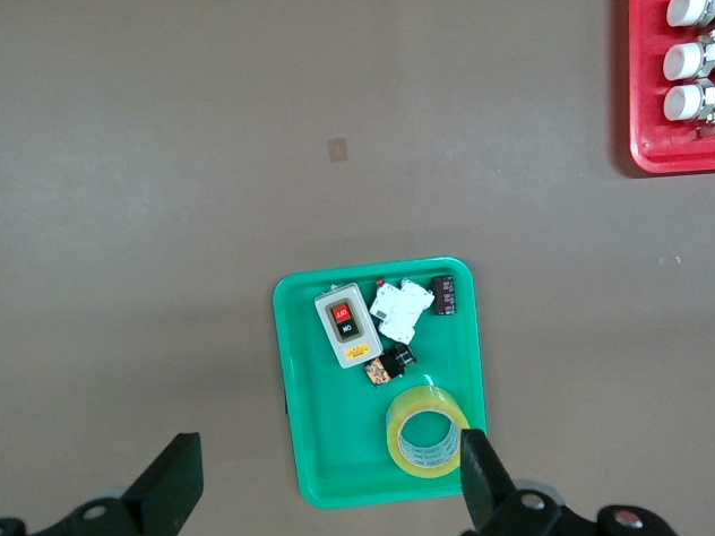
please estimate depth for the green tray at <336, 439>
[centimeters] 62.3 cm
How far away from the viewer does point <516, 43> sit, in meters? 0.568 m
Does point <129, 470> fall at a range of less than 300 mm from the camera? no
